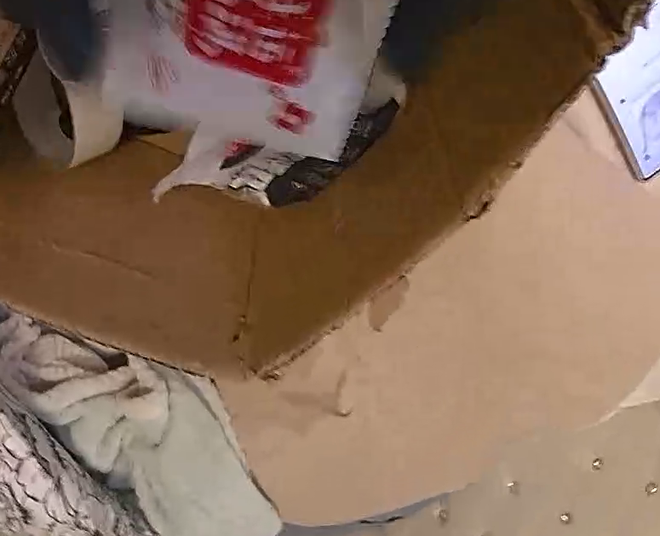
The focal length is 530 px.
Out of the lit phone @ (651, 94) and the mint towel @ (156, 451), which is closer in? lit phone
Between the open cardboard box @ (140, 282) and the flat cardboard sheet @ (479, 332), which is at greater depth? flat cardboard sheet
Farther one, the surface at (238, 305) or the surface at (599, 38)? surface at (238, 305)
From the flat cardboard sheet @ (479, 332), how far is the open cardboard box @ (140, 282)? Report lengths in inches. 8.9
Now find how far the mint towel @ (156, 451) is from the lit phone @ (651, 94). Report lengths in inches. 21.2
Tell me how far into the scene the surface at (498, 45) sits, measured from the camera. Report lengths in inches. 6.6
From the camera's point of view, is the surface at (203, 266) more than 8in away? yes
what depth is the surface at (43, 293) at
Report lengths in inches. 9.0
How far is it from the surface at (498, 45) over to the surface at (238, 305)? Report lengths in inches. 7.6
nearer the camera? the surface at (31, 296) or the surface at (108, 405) surface at (31, 296)
